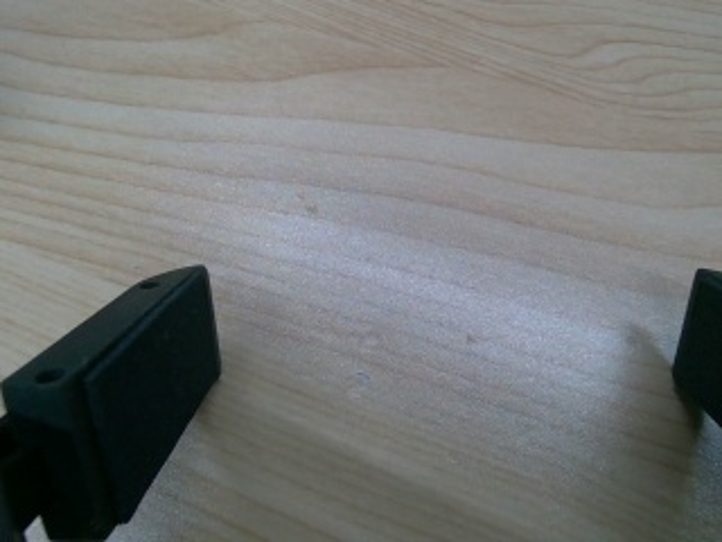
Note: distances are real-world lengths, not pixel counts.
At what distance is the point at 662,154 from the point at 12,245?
15.2cm

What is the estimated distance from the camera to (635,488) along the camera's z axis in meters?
0.083

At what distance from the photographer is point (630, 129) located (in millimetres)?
117

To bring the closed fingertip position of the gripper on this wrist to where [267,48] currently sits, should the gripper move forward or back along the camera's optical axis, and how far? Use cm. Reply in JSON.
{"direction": "forward", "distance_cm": 2.6}

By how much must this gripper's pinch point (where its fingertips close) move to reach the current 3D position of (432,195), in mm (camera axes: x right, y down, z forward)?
(-2, -24, 2)

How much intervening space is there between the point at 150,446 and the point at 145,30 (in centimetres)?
12.3

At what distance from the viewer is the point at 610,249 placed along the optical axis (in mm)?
103

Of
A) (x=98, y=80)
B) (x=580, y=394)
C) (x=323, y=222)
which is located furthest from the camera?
(x=98, y=80)

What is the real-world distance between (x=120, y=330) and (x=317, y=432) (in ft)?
0.138

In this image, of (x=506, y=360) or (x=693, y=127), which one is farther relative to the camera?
(x=693, y=127)

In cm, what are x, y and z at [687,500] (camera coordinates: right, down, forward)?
(5.8, 4.1, 8.2)

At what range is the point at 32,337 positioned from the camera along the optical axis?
10.6cm

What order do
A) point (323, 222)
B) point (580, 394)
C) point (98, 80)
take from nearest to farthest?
point (580, 394)
point (323, 222)
point (98, 80)

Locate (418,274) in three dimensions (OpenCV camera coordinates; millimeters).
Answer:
(13, 1, 104)

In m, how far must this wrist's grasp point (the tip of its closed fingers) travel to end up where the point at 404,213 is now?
0.021

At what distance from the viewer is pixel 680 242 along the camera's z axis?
103 millimetres

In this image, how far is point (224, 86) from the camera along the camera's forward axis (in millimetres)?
132

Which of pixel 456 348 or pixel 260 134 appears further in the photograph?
pixel 260 134

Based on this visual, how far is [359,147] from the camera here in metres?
0.120

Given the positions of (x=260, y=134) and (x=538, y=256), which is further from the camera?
(x=260, y=134)

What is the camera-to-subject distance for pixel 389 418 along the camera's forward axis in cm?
9.2

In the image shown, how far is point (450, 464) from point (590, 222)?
0.201ft

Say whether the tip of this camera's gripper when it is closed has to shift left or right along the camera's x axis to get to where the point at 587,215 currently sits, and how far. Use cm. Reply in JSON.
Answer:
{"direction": "right", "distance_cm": 3.2}

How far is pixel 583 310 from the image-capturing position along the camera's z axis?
0.321 ft

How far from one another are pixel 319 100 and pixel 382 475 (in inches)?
3.59

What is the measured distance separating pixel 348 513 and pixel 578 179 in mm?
87

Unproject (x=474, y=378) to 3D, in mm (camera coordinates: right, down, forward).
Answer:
(22, 21, 94)
